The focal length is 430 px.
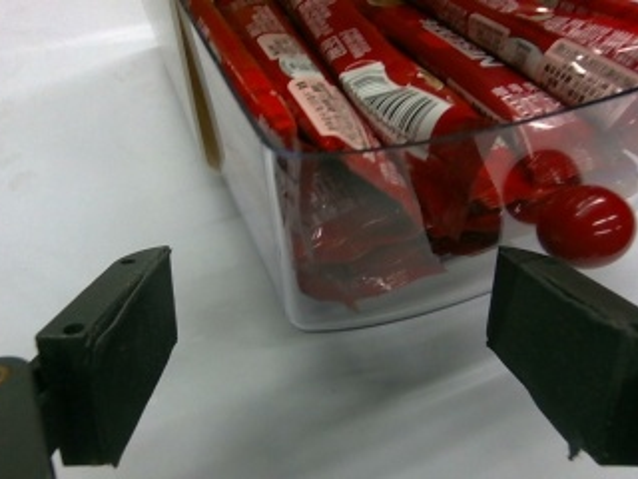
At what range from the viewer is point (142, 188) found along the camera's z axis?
182 millimetres

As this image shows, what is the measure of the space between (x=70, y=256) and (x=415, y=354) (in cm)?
12.9

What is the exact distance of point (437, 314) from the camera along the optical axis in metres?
0.143

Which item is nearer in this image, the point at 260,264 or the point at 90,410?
the point at 90,410

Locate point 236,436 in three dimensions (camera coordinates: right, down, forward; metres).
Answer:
(-0.023, 0.055, 0.119)

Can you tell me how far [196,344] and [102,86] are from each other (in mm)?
173

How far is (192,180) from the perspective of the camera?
18.5 centimetres

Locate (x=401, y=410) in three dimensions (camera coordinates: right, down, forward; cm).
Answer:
(2.3, 4.8, 12.4)

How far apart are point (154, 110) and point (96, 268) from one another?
3.92 inches

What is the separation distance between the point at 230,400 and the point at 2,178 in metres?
0.151

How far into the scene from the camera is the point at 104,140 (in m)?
0.203

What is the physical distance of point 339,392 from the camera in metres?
0.127

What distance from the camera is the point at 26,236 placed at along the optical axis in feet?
0.542

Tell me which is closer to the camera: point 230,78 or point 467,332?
point 230,78

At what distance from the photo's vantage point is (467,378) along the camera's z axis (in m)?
0.129

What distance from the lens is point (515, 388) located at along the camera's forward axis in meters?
0.128

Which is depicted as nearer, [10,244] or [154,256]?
[154,256]
